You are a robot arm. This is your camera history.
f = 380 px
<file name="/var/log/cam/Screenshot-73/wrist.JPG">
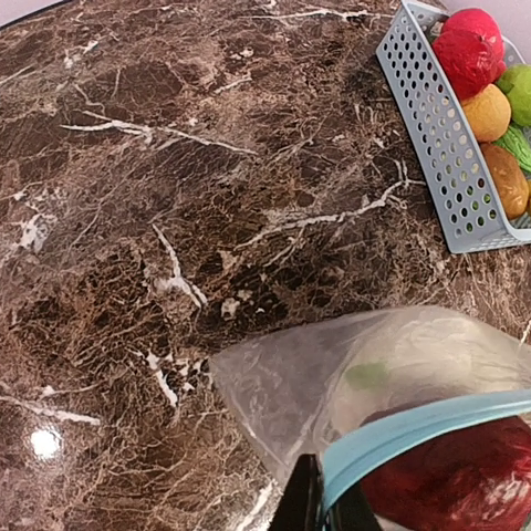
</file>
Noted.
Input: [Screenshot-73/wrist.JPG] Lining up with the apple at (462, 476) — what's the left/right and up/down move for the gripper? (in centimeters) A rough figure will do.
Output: 5 cm to the right / 3 cm down.
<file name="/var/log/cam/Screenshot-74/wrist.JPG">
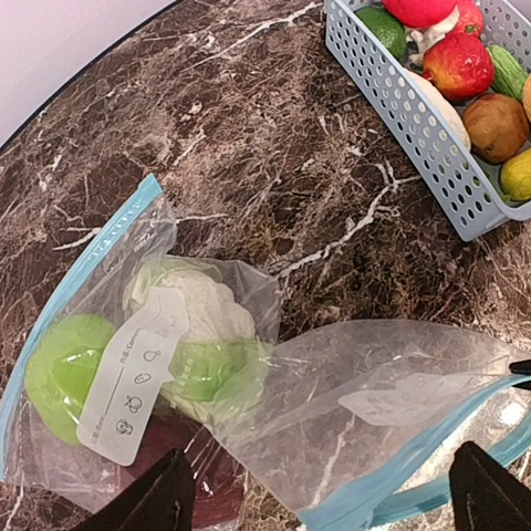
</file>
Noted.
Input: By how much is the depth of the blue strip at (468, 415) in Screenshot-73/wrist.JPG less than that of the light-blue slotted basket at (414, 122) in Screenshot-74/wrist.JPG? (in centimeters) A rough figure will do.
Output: 21 cm.
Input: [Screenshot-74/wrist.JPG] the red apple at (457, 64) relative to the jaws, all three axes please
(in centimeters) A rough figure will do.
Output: 13 cm to the right / 14 cm up / 30 cm forward.
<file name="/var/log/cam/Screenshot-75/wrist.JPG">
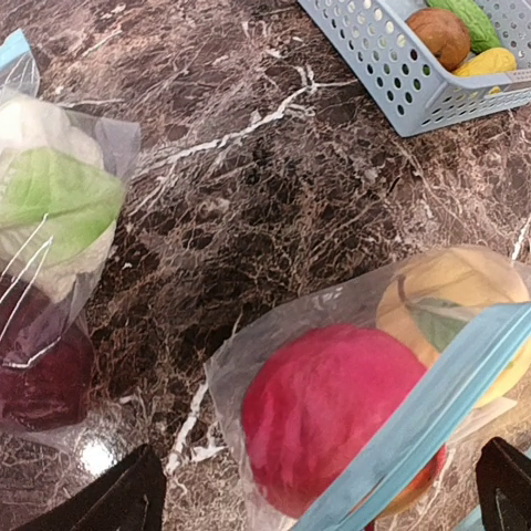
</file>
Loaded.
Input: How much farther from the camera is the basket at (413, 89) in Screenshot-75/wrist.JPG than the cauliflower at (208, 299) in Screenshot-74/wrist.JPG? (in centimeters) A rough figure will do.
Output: 3 cm.
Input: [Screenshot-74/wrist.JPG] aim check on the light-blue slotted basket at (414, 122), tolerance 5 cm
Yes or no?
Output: No.
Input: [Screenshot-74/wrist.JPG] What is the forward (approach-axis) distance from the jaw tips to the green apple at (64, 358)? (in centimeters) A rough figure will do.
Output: Around 7 cm.
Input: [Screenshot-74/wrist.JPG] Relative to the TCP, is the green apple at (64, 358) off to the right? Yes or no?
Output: No.
